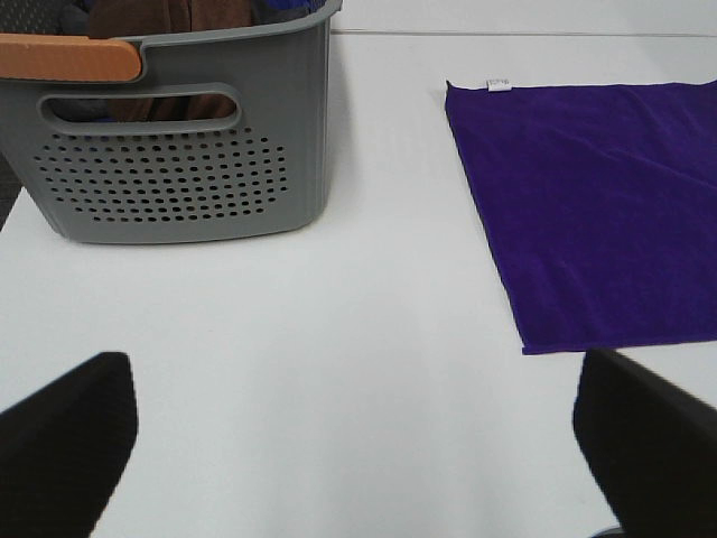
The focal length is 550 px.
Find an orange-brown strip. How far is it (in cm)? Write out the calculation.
Pixel: (67, 56)
Edges: (69, 80), (71, 36)
Apparent size = sqrt((71 - 69)**2 + (80 - 36)**2) = 44 px
True size ~ 2.4 cm
Depth = focal length * true size / apparent size = 550 * 2.4 / 44 = 30.0 cm
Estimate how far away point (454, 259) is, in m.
0.46
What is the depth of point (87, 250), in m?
0.45
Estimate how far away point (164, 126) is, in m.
0.36
